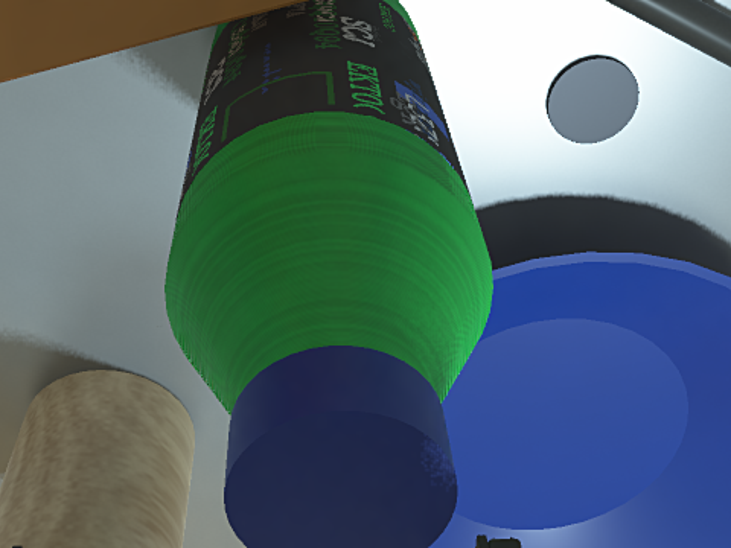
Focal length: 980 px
<question>So which is further, the cylinder near <96, 468> or the plate near <631, 410>?
A: the plate
B: the cylinder</question>
<answer>A</answer>
<question>Checking: how far is the coin near <593, 99> from my camera right now?
A: 258 mm
B: 498 mm</question>
<answer>A</answer>
<question>Which of the spot at <472, 341> and the bottle near <328, 276> is the camera farther from?
A: the bottle near <328, 276>
B: the spot at <472, 341></question>
<answer>B</answer>
<question>How far is the coin near <593, 99> located from the spot at <472, 341>?
A: 66 mm
B: 122 mm</question>
<answer>B</answer>
<question>What's the camera's distance to the spot at <113, 360>?
A: 73 mm
B: 599 mm
C: 297 mm
D: 147 mm</question>
<answer>C</answer>
<question>please estimate depth for the spot at <457, 280>
A: 546 mm
B: 230 mm
C: 354 mm
D: 150 mm</question>
<answer>D</answer>
<question>How far does the spot at <156, 236> lie from the point of view of this shot?
A: 274 mm
B: 575 mm</question>
<answer>A</answer>
<question>In this photo, does the spot at <11, 227> lie less than 400 mm from the point the shot was taken from?
A: Yes
B: No</question>
<answer>A</answer>
